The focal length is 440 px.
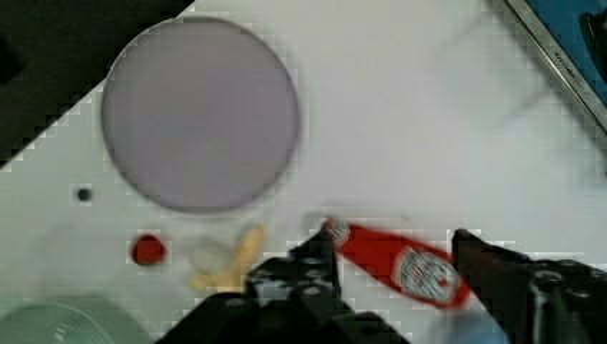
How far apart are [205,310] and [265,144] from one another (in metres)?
0.469

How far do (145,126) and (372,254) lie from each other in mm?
328

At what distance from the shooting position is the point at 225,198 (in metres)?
0.563

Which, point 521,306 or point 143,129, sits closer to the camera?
point 521,306

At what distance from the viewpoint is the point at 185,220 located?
0.584 meters

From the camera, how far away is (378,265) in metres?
0.569

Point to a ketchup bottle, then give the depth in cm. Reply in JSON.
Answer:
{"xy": [400, 264], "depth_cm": 56.6}

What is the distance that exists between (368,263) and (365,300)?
6.3 cm

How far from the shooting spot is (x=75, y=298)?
580mm

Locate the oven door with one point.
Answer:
[566,43]

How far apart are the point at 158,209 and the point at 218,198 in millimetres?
87

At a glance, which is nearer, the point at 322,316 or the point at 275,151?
the point at 322,316

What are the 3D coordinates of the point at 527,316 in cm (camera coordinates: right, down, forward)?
(6.0, 4.1, 12.2)

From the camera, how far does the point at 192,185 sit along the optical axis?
560mm

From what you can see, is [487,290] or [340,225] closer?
[487,290]

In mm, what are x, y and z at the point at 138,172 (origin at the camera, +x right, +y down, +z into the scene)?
(-215, 7, 554)

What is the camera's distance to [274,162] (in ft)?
1.849

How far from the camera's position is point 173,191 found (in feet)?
1.833

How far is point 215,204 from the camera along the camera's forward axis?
56.2 cm
